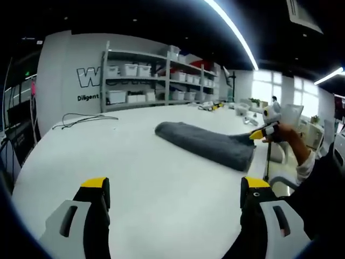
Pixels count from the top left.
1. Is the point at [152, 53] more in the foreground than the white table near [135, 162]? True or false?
False.
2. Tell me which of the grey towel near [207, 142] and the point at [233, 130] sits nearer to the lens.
The grey towel near [207, 142].
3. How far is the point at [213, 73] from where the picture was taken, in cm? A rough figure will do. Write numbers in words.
Four hundred thirty-three centimetres.
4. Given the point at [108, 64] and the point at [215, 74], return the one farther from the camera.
The point at [215, 74].
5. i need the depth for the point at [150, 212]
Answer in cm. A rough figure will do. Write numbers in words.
Fifteen centimetres.
